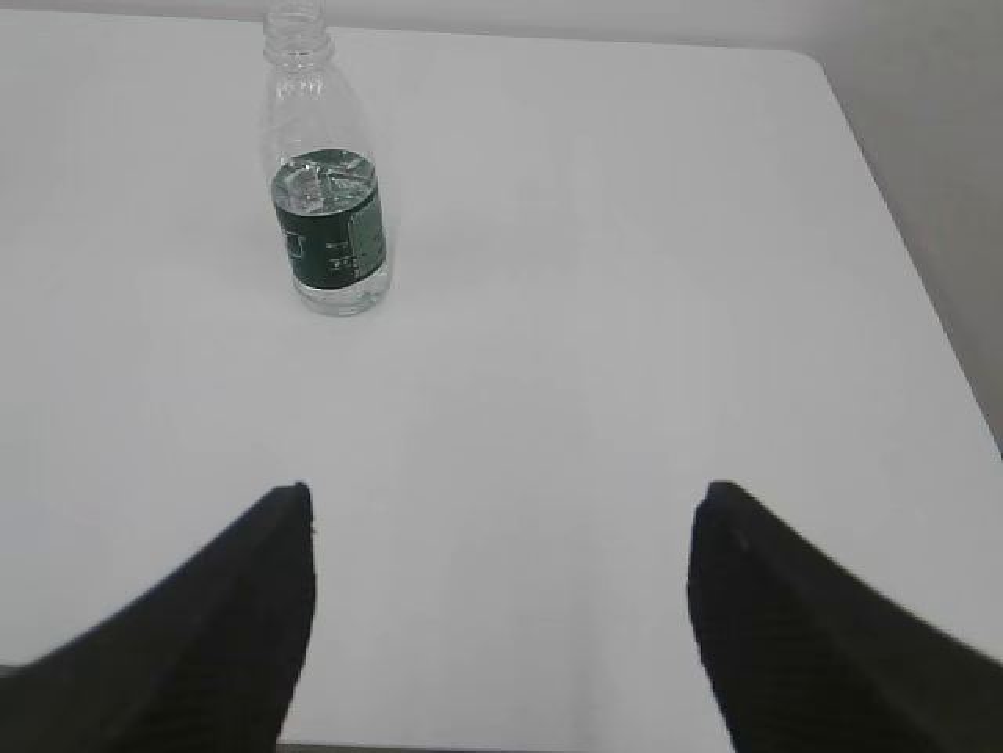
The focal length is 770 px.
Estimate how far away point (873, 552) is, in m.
0.371
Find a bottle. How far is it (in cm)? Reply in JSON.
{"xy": [315, 145], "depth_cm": 38.7}
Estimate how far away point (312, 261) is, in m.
0.421
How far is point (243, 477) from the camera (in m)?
0.379
